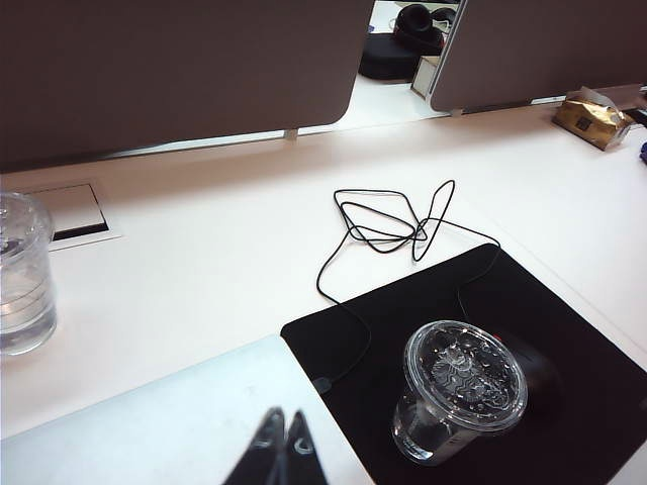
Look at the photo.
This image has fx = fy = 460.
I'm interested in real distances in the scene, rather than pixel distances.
Input: Determine the distance from the point at (x=380, y=86) to the point at (x=545, y=404).
Output: About 77.9 cm
Input: Determine the distance from the point at (x=243, y=309) to the point at (x=186, y=334).
Output: About 6.5 cm
Input: Determine the distance from the point at (x=31, y=100) to the point at (x=572, y=95).
Output: About 107.9 cm
Input: Can you tell me which is farther away, the point at (x=31, y=100) or the point at (x=380, y=86)?
Output: The point at (x=380, y=86)
Input: Say the depth of the point at (x=243, y=309).
Output: About 49.6 cm
